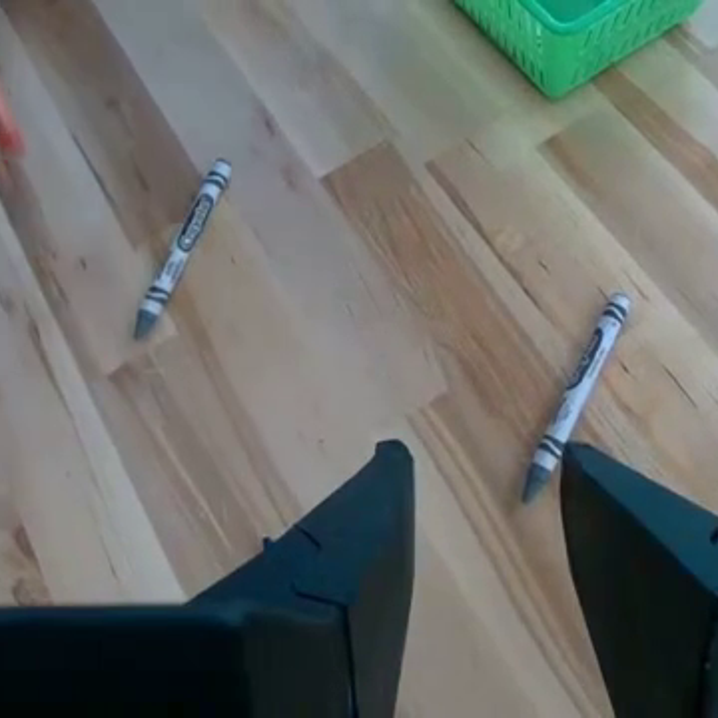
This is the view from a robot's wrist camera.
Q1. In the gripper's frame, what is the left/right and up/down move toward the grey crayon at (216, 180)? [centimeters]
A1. To line the gripper up with the grey crayon at (216, 180) in its own frame, it should move 11.2 centimeters to the left and 2.8 centimeters up.

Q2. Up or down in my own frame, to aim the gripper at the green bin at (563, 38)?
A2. To aim directly at the green bin at (563, 38), the end effector must shift, in its own frame, up.

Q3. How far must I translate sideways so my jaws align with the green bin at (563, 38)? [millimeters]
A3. Roughly 39 millimeters to the right for the green bin at (563, 38).

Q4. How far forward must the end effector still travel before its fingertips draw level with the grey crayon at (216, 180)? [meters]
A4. 0.214 meters forward.

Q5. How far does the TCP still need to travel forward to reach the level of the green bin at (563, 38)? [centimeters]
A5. 18.5 centimeters from the fingertips.

